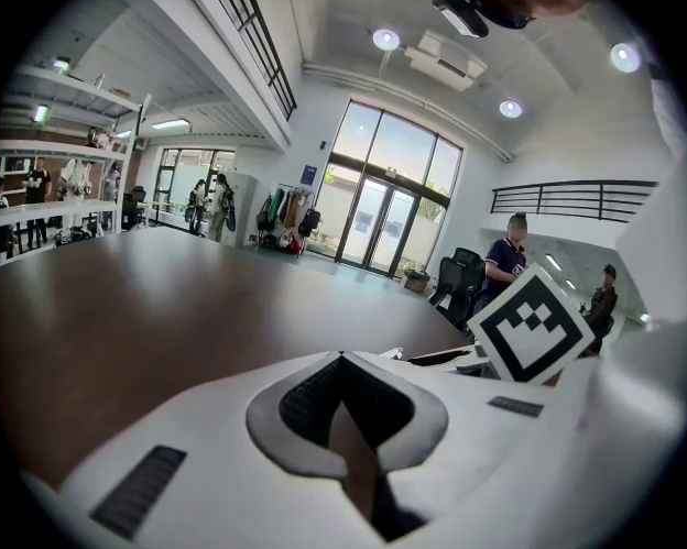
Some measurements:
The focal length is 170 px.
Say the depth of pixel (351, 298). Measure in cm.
45.5 centimetres
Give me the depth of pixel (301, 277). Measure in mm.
474 millimetres
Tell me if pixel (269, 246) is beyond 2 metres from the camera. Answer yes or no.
Yes
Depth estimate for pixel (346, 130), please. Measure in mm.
3330 millimetres
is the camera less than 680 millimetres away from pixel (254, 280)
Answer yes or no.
Yes
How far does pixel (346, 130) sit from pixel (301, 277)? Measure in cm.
459.8 centimetres
